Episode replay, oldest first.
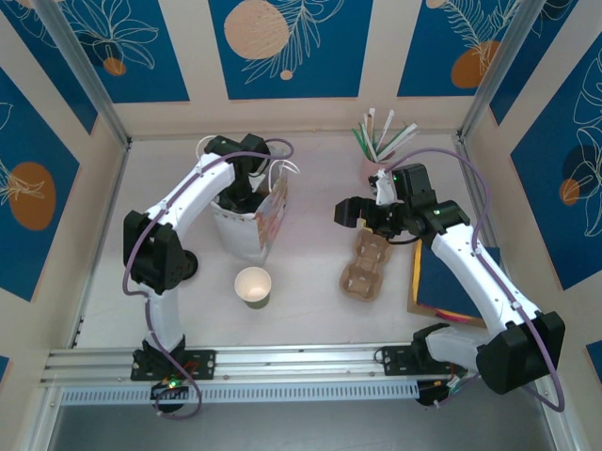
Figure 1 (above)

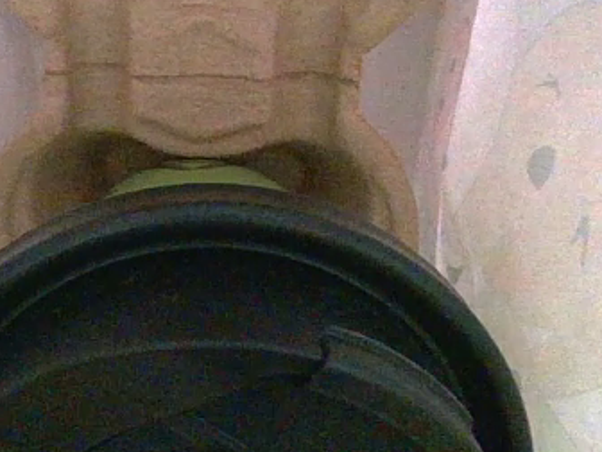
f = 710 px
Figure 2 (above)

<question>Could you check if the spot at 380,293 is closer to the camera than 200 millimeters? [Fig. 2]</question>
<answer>Yes.</answer>
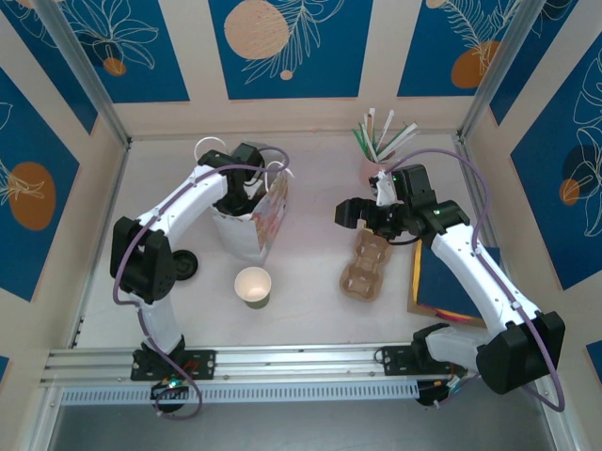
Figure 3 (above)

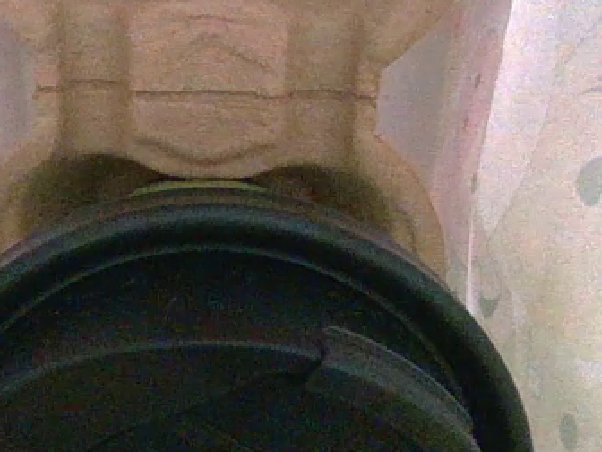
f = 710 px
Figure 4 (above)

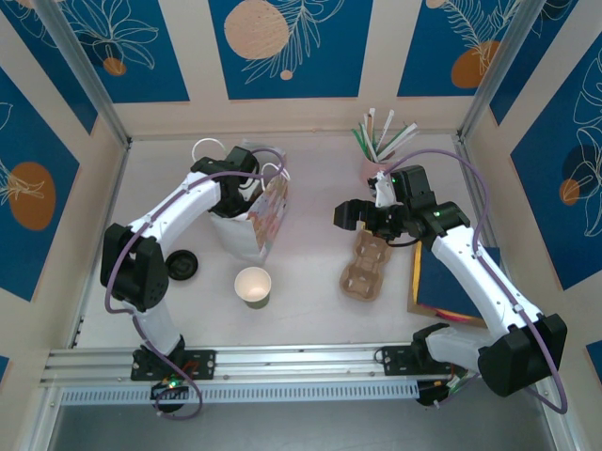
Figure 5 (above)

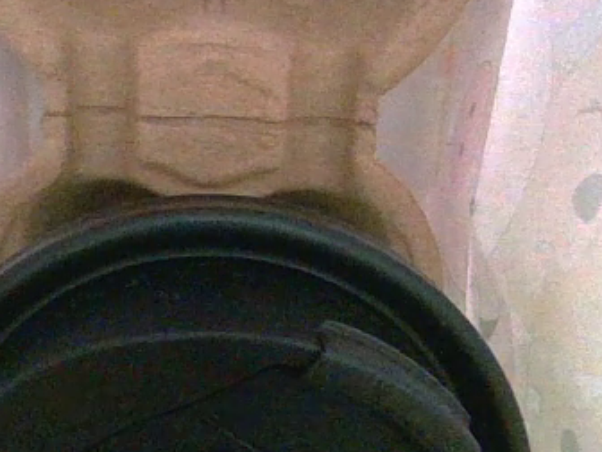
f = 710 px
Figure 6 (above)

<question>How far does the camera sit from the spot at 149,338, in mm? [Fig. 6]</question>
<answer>72</answer>
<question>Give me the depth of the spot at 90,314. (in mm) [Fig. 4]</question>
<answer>74</answer>
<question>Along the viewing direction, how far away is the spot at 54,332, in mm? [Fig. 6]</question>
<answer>78</answer>
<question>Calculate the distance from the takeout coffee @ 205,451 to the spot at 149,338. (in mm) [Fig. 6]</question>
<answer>14</answer>
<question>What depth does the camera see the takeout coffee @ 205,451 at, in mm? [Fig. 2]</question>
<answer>71</answer>
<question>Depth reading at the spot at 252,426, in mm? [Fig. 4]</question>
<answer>71</answer>
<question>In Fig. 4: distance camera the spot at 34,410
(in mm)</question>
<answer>68</answer>
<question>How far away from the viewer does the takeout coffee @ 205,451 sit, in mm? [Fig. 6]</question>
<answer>75</answer>
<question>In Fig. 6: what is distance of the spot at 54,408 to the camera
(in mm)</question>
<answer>72</answer>
